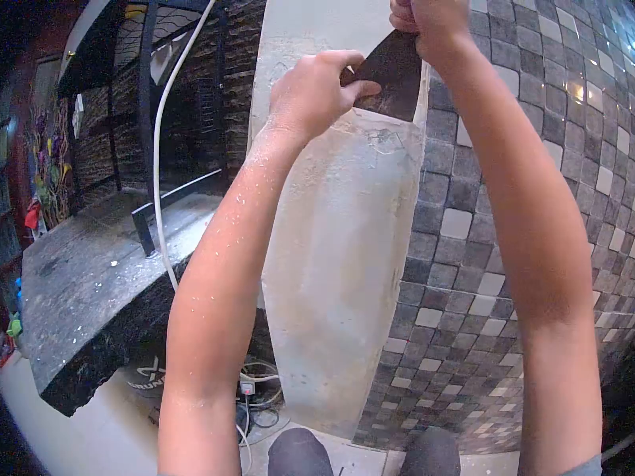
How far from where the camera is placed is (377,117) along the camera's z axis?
11.03 inches

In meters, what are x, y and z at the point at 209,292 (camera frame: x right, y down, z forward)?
(-0.079, 0.039, 0.161)

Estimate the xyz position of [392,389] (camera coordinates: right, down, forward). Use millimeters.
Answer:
(163, 349, 461)

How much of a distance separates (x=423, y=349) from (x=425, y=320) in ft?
0.24

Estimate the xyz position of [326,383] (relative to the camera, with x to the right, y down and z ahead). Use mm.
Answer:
(17, 378, 552)

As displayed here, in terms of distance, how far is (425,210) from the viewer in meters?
0.29

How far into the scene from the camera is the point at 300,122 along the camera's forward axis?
18.3 centimetres

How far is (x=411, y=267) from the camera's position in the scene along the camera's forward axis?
1.093 ft

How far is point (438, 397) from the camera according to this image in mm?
419

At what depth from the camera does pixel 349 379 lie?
50.6cm

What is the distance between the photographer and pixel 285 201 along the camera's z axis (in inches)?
14.96

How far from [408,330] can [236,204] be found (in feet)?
1.14

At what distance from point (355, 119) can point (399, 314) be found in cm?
30.7

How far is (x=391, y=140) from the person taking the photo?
0.29m

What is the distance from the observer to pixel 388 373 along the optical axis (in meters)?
0.45
